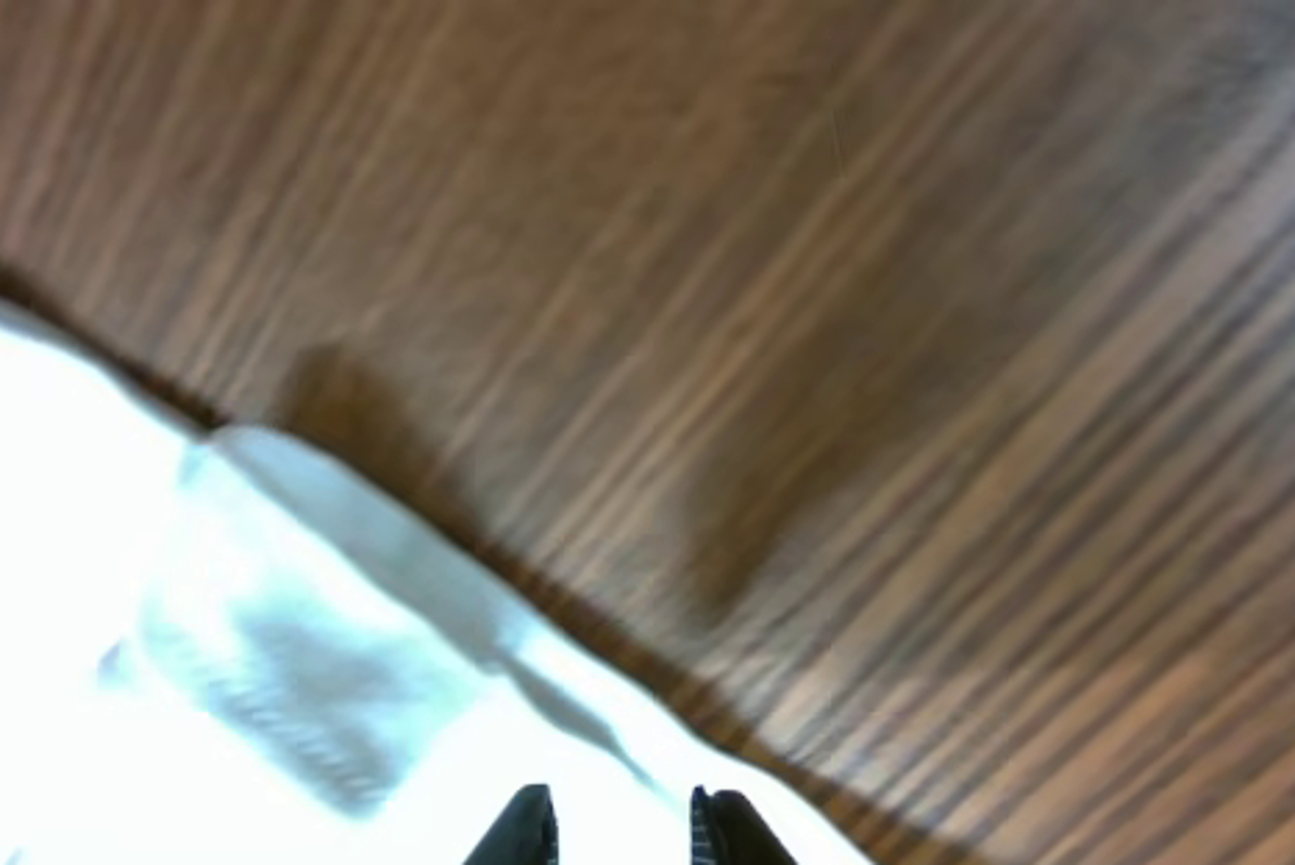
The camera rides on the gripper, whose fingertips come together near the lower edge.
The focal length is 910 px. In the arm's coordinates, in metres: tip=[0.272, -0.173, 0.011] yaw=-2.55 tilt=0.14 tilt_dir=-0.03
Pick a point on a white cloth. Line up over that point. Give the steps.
White cloth: pixel (168, 710)
Where the gripper would land: (664, 713)
Error right in the image ≈ -0.066 m
Error up in the image ≈ -0.004 m
Image right, in the arm's axes = (cos(yaw), sin(yaw)) = (cos(-2.55), sin(-2.55)) = (-0.830, -0.558)
Image up, in the arm's axes = (-sin(yaw), cos(yaw)) = (0.558, -0.830)
Move = error right * image right + error up * image up = -0.066 * (-0.830, -0.558) + (-0.004) * (0.558, -0.830) = (0.053, 0.040) m
Target = tip + move = (0.272, -0.173) + (0.053, 0.040) = (0.325, -0.133) m
Length of the move = sqrt(0.053^2 + 0.040^2) = 0.066 m
Lined up before moving (within 0.02 m)? 0.066 >= 0.02, so no
